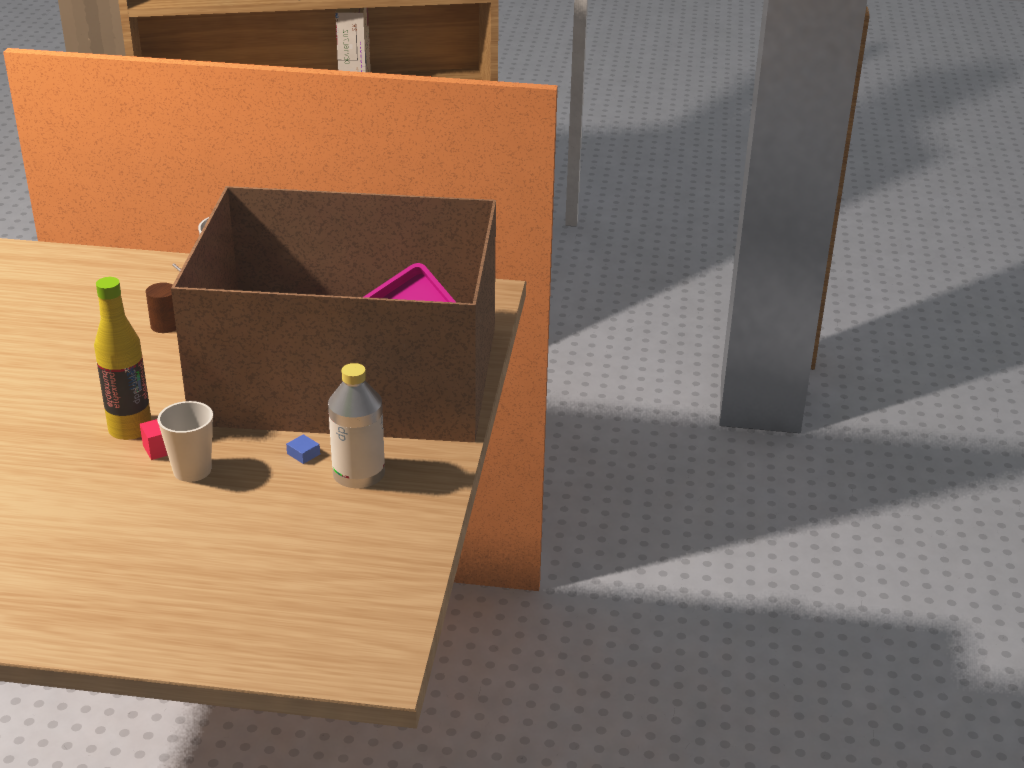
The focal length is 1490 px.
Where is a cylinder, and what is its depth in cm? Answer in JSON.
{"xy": [160, 307], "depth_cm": 223.7}
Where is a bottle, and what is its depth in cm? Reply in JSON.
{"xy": [120, 365], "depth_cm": 196.8}
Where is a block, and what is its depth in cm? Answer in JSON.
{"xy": [303, 449], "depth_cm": 199.2}
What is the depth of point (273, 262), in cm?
225.1
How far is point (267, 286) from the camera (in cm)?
227.6
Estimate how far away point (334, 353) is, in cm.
197.8
